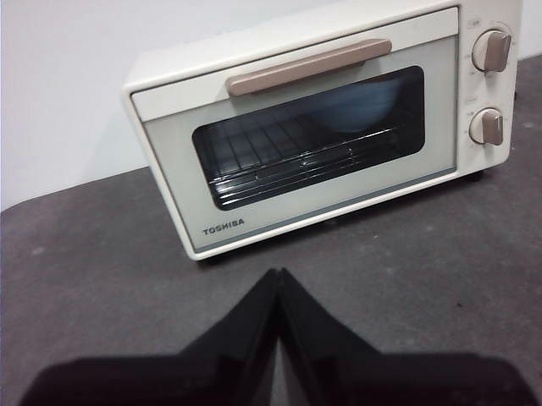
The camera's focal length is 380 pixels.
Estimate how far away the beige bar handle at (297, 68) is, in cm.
30.5
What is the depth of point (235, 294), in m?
0.379
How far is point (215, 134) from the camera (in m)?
0.344
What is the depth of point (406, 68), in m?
0.347
